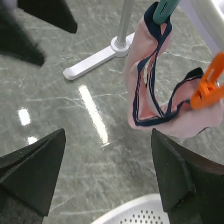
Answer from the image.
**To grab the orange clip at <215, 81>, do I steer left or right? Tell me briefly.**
The orange clip at <215, 81> lies to the gripper's right.

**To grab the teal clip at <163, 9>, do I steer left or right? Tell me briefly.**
The teal clip at <163, 9> lies to the gripper's right.

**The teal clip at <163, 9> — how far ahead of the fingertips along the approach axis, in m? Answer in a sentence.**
Depth-wise, along the approach, the teal clip at <163, 9> lies in front of the fingers by 0.113 m.

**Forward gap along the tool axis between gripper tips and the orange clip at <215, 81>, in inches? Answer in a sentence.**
The forward distance from the fingertips along the gripper's axis to the orange clip at <215, 81> is 1.9 in.

